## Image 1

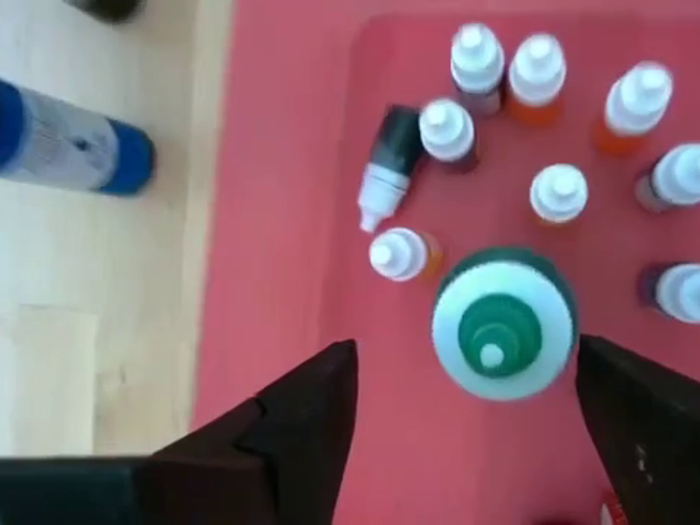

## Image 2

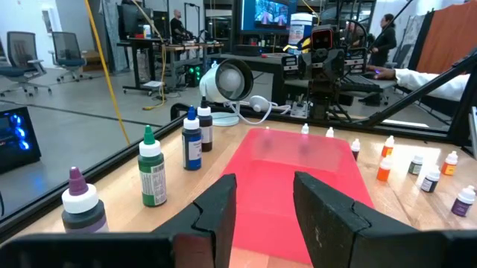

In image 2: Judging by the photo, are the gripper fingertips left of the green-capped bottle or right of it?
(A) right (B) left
(A) right
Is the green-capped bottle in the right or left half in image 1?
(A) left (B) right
(B) right
